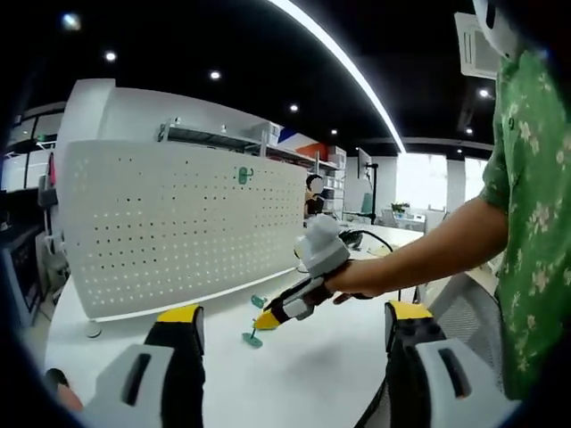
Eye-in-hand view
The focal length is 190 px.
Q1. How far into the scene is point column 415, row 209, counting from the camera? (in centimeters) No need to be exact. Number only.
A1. 461

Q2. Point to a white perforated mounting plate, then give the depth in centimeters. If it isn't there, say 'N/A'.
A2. column 179, row 233, 36 centimeters

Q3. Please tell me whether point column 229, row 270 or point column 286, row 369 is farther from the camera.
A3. point column 229, row 270

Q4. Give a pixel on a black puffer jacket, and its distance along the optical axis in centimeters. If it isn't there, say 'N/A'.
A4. N/A

